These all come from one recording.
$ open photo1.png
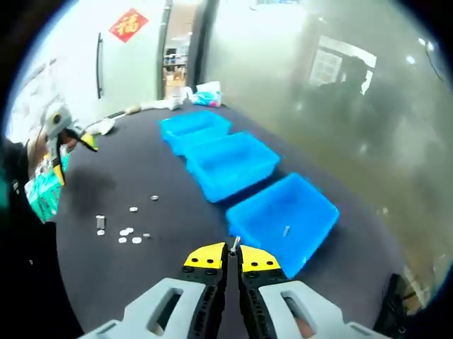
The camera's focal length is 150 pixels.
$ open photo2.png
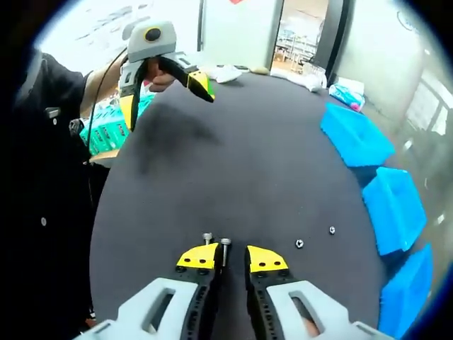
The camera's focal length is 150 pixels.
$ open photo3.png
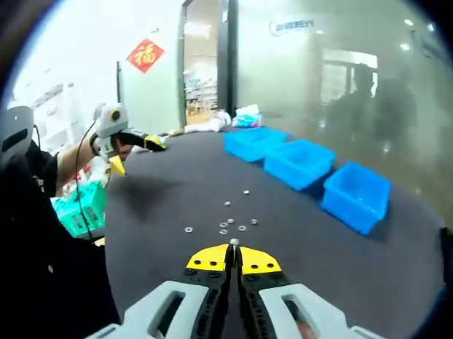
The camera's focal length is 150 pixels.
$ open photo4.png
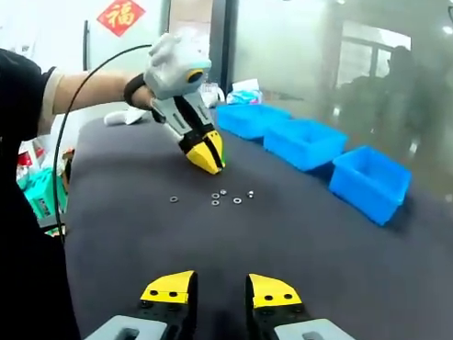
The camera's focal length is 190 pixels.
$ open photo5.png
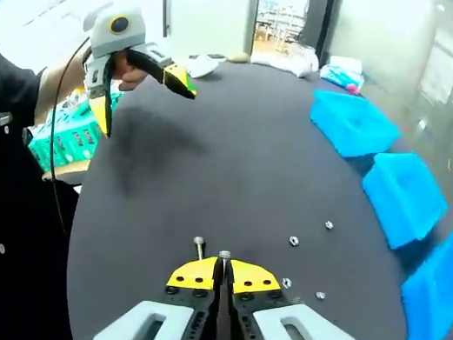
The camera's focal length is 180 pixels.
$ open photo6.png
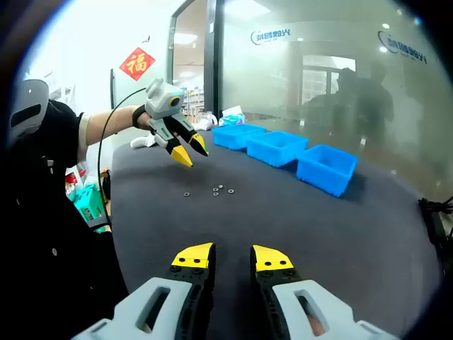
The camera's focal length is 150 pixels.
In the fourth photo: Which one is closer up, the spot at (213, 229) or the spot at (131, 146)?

spot at (213, 229)

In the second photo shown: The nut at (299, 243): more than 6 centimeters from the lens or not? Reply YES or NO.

YES

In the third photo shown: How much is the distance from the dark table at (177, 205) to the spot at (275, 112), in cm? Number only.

60.8

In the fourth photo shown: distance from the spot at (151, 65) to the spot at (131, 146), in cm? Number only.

20.6

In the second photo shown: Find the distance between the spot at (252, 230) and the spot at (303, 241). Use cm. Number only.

5.3

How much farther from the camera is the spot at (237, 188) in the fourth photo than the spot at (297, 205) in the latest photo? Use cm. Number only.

3.5

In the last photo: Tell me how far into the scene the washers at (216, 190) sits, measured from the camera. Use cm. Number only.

26.5

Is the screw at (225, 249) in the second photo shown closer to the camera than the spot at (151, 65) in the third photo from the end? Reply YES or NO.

YES

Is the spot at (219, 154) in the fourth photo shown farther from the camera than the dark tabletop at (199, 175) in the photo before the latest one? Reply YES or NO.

YES

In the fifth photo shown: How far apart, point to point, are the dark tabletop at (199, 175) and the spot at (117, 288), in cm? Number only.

14.1

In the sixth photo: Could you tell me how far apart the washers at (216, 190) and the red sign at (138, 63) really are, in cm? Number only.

184.5

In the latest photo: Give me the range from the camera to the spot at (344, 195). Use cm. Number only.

24.0

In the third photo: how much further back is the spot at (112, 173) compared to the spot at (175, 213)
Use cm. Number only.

13.3

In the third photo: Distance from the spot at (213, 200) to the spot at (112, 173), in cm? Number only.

34.8

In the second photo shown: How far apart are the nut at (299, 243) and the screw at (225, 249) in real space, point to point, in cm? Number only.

7.2

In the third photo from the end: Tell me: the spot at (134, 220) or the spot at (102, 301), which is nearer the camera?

spot at (102, 301)

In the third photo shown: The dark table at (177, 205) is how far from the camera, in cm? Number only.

25.9

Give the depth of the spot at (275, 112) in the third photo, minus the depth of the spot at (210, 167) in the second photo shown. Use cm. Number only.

49.2

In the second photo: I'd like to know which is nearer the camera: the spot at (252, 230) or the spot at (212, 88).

spot at (252, 230)

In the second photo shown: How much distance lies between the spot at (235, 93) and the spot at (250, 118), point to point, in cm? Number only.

10.3

